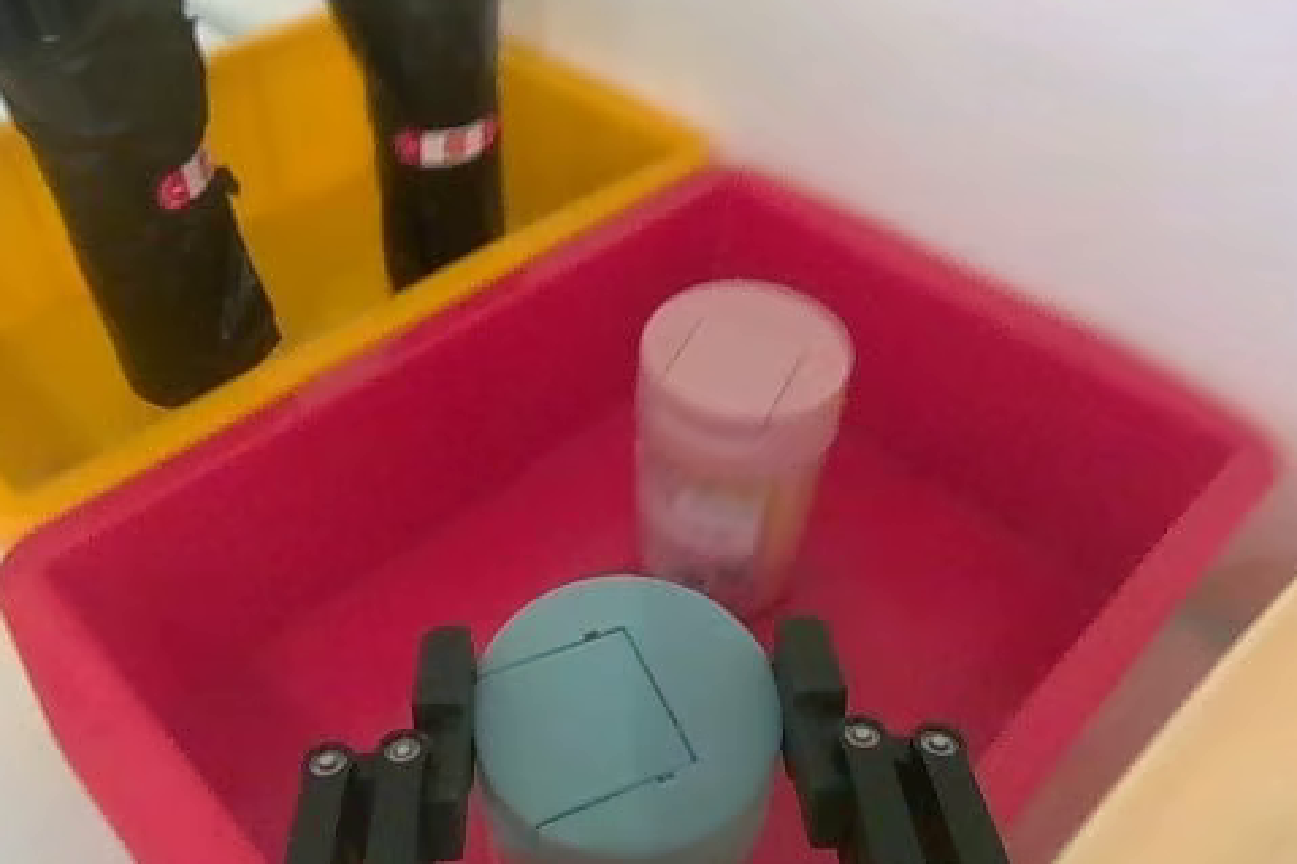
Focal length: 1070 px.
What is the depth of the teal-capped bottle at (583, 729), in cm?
15.0
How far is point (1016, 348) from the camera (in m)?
0.278
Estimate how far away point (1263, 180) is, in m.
0.238
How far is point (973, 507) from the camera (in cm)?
31.3
